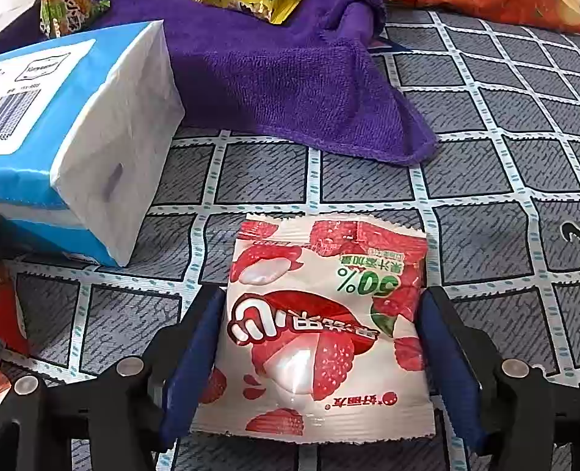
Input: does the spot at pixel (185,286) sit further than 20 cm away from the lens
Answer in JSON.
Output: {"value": false}
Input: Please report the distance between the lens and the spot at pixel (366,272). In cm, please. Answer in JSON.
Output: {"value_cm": 10.7}
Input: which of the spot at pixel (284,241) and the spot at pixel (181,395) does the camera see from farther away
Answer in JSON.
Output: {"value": "spot at pixel (284,241)"}
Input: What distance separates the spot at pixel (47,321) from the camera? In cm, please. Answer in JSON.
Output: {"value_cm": 12.2}
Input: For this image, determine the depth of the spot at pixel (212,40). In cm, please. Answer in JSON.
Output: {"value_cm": 22.0}
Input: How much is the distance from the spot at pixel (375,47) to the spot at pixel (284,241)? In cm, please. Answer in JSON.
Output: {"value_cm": 15.6}
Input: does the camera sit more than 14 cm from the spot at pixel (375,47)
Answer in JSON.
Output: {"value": true}
